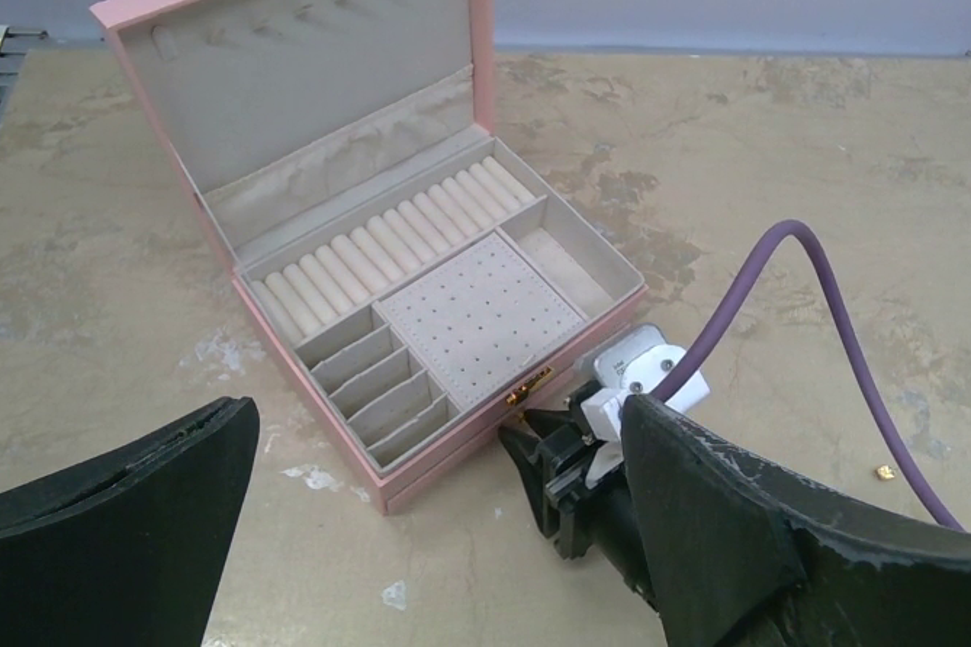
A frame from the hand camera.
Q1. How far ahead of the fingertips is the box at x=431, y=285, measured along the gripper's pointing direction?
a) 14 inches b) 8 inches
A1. b) 8 inches

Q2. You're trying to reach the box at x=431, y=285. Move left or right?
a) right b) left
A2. b) left

